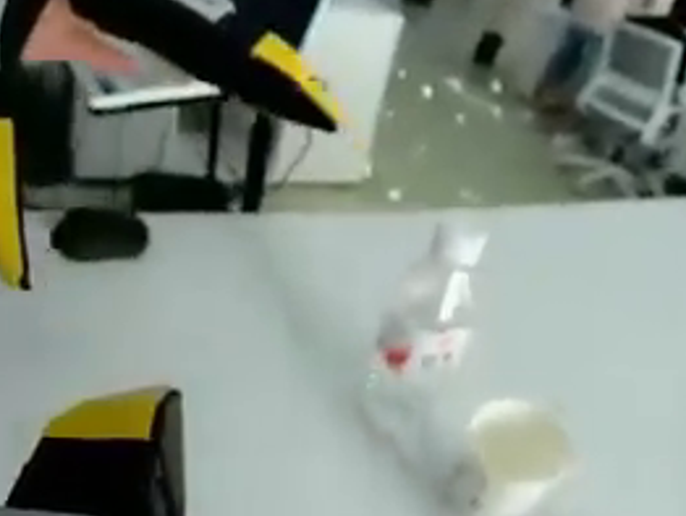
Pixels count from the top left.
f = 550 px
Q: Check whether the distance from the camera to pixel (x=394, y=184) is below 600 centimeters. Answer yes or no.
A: Yes
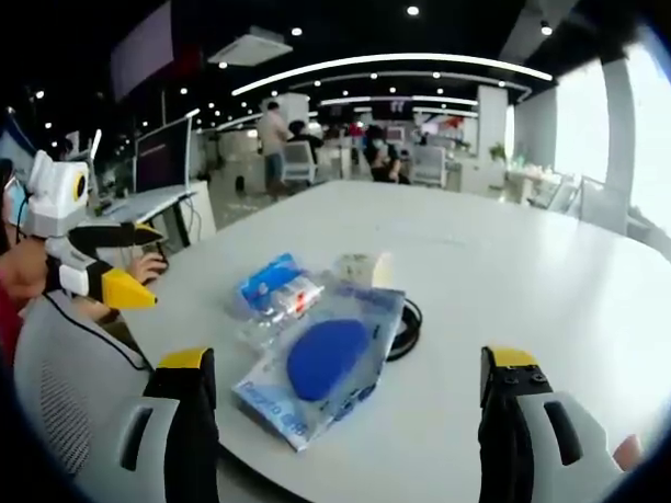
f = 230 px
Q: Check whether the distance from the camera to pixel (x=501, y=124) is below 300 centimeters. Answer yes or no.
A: No
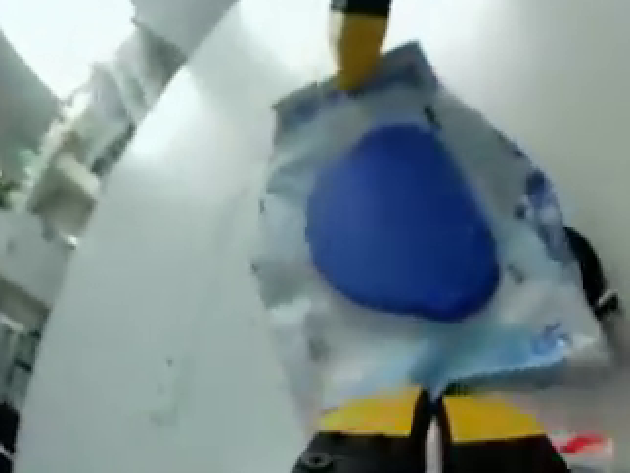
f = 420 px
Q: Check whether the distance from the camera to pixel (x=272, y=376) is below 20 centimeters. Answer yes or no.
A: No
